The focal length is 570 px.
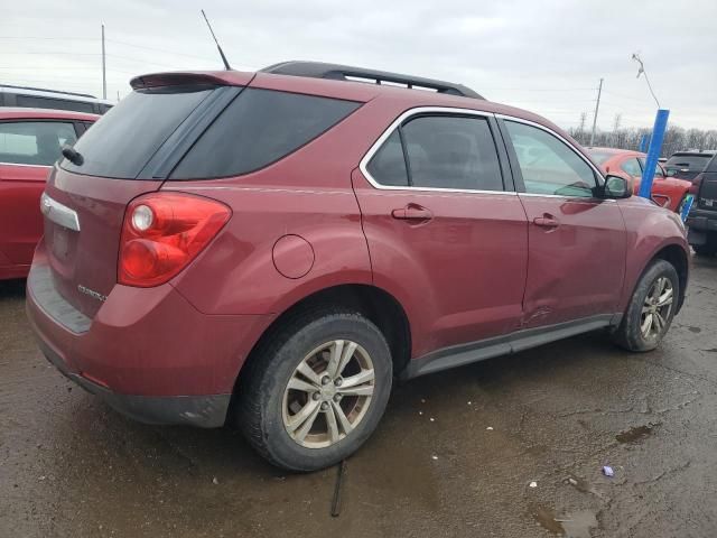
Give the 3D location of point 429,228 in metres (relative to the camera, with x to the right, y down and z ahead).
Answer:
(0.33, -0.19, 2.70)

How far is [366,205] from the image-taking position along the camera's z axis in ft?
8.18

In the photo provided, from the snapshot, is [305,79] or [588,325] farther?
[588,325]

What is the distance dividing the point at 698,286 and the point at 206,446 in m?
6.35

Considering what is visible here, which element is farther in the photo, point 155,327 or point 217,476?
point 217,476

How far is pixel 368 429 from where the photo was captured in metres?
2.74

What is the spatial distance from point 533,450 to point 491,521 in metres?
0.68

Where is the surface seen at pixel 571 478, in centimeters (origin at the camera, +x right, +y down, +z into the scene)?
(101, 99, 271)

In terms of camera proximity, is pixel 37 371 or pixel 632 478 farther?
pixel 37 371

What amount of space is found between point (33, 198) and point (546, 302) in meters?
3.89

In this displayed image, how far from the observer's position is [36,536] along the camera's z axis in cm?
210

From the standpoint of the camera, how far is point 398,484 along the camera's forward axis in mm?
2562

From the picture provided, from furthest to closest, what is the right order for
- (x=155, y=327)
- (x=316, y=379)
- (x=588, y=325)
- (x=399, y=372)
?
(x=588, y=325)
(x=399, y=372)
(x=316, y=379)
(x=155, y=327)

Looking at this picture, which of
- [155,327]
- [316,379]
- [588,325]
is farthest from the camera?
[588,325]

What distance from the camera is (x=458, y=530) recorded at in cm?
230

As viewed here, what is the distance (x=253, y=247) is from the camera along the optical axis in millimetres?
2168

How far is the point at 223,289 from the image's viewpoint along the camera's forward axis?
2117 mm

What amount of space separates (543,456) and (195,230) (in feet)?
6.65

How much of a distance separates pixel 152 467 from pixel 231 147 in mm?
1460

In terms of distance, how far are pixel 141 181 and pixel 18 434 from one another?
59.0 inches

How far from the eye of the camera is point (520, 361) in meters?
4.13

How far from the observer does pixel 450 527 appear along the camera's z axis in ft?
7.60

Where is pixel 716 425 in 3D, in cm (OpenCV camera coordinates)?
(207, 90, 332)
